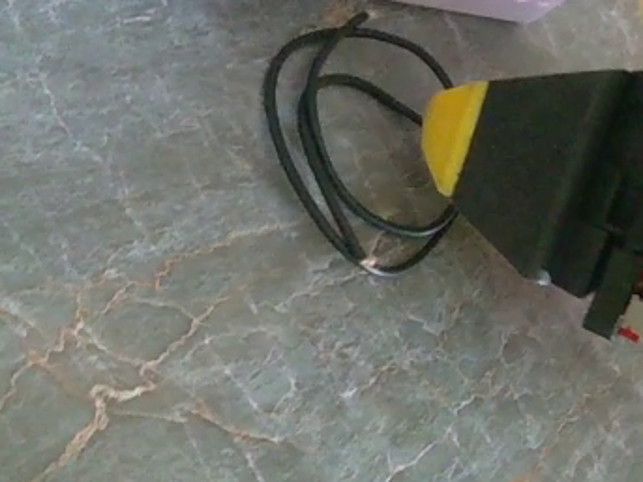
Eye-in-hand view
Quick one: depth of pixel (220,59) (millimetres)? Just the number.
223
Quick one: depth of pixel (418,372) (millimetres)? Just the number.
222
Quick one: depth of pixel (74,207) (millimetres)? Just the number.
183
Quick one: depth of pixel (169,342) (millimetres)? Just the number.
183
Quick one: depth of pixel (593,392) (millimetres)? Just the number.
264
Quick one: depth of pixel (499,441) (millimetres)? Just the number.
230
